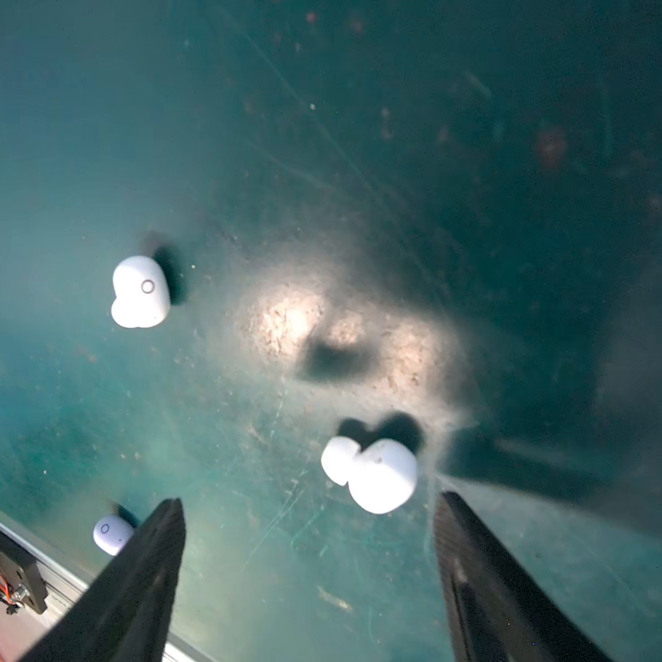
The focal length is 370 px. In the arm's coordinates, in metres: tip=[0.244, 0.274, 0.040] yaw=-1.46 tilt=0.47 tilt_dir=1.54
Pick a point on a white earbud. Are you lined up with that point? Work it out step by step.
White earbud: pixel (372, 473)
Where the gripper would land: (328, 447)
Offset right in the image: about 0.016 m
Offset up in the image: about 0.004 m
Image right, in the arm's axes = (cos(yaw), sin(yaw)) = (cos(-1.46), sin(-1.46)) = (0.111, -0.994)
Image up, in the arm's axes = (-sin(yaw), cos(yaw)) = (0.994, 0.111)
Move = offset right * image right + offset up * image up = 0.016 * (0.111, -0.994) + 0.004 * (0.994, 0.111) = (0.006, -0.015) m
New position = tip + move = (0.244, 0.274) + (0.006, -0.015) = (0.250, 0.259) m
Distance to move = sqrt(0.006^2 + (-0.015)^2) = 0.016 m
Lined up (within 0.02 m)? 0.016 < 0.02, so yes
